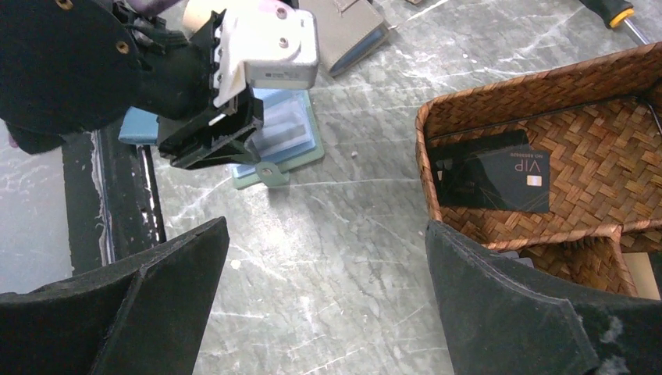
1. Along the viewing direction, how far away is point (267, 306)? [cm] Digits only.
31.9
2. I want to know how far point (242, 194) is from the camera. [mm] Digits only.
356
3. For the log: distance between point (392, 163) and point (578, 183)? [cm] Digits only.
15.5
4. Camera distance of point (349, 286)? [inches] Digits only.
12.0
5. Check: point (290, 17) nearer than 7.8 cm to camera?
no
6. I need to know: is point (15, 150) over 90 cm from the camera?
no
